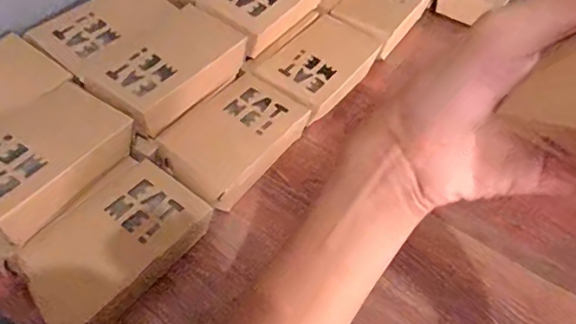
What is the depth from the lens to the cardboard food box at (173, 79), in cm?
50.5
